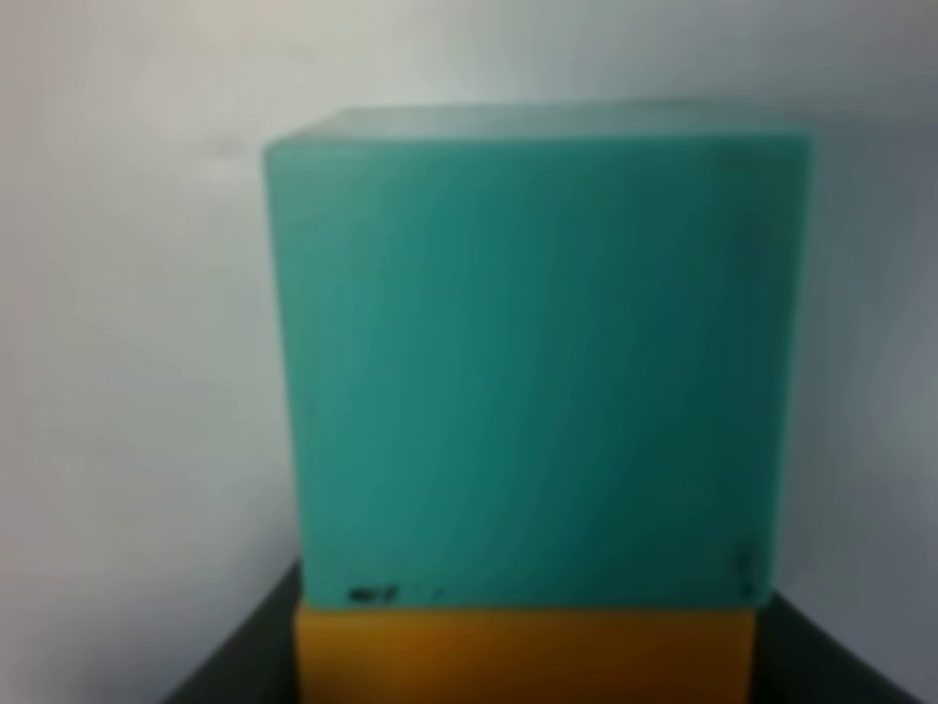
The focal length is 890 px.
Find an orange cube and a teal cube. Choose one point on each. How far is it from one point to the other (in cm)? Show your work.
Orange cube: pixel (526, 646), depth ≈ 9.3 cm
Teal cube: pixel (535, 360), depth ≈ 8.1 cm
Gap in the image plane ≈ 3.0 cm
Depth gap = 9.3 − 8.1 = 1.2 cm
Distance = √(gap in the image plane² + depth gap²) = √(3.0² + 1.2²) = 3.2 cm
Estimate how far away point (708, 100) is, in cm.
10.7
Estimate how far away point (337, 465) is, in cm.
8.6
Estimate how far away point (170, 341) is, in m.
0.121
